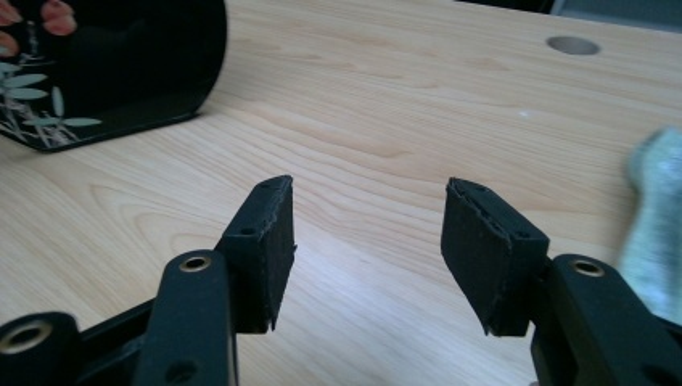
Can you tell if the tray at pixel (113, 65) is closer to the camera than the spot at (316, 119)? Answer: Yep.
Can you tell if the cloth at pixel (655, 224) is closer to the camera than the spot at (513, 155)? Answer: Yep.
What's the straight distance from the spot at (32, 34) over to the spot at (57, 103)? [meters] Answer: 0.04 meters.
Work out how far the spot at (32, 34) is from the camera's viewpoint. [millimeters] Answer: 186 millimeters.
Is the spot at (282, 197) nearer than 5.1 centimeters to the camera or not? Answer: Nope.
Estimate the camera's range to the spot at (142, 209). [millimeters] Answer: 198 millimeters.
